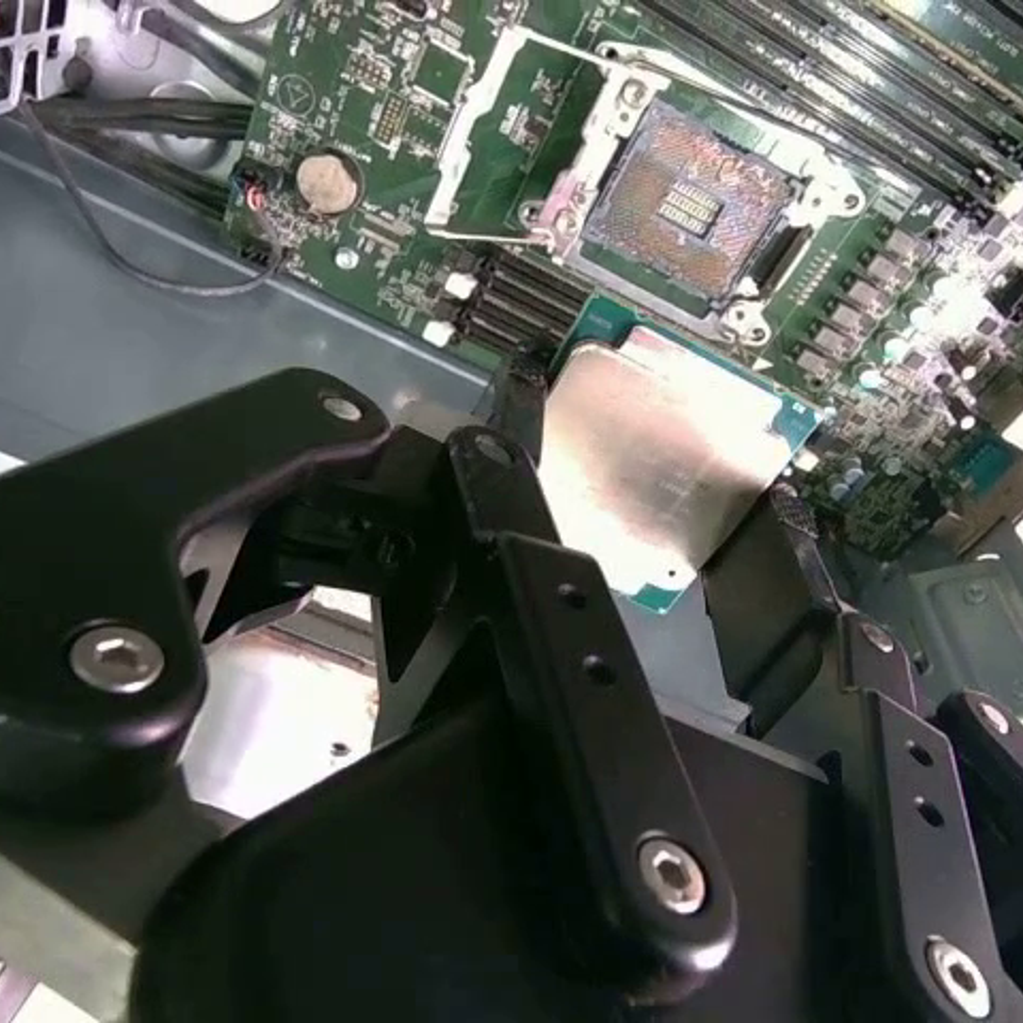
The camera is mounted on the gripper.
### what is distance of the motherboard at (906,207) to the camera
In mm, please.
287

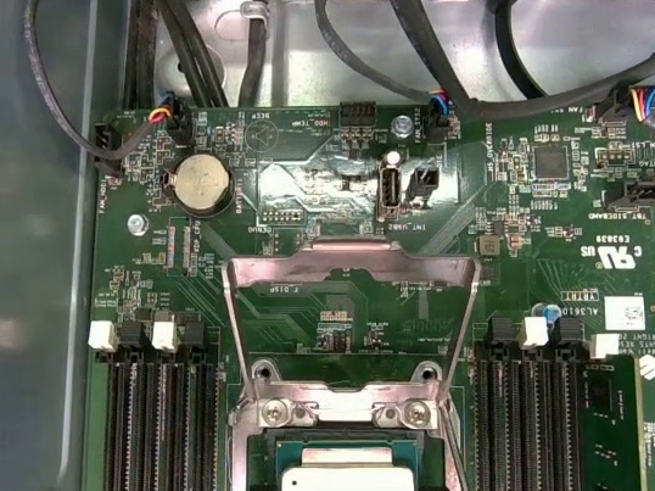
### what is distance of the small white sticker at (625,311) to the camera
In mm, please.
162

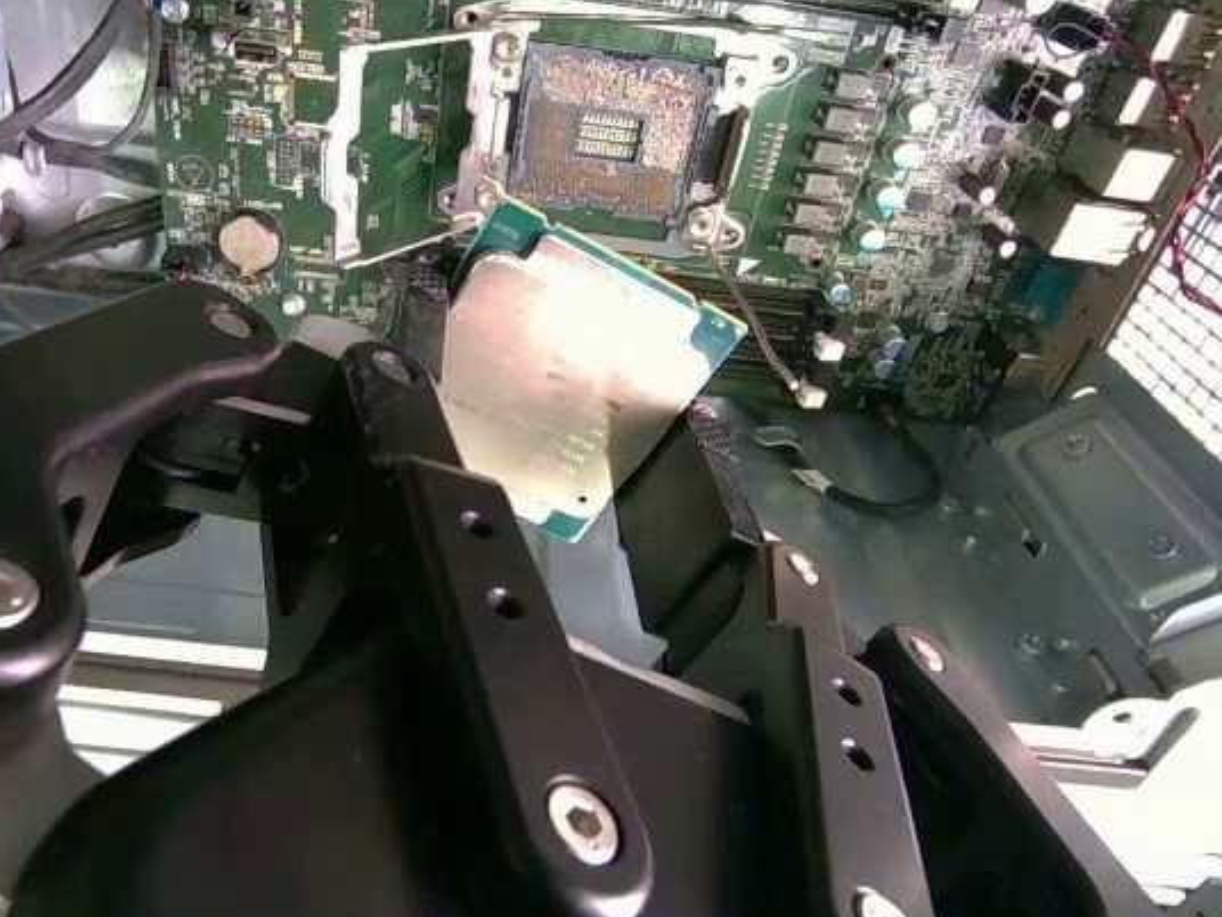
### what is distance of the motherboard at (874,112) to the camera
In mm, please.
278

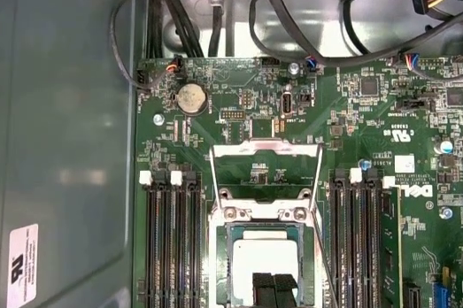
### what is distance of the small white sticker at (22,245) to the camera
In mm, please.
133

